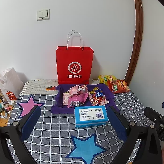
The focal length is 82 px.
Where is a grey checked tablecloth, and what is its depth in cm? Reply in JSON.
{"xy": [51, 130], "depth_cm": 32.4}
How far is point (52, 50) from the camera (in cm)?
54.5
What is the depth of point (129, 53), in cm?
61.6
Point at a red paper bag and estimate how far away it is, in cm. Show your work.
Position in the image: (74, 66)
Endpoints: (56, 58), (93, 57)
Size in the image = √((93 - 56)² + (58 - 57)²) = 37 px
Physical size ≈ 22.3 cm
Distance = focal length × physical size / size in the image = 82 × 22.3 / 37 = 49.4 cm
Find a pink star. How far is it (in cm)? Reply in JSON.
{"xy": [29, 105], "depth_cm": 42.8}
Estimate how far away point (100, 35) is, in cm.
51.4
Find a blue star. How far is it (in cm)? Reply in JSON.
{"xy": [84, 148], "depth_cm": 25.5}
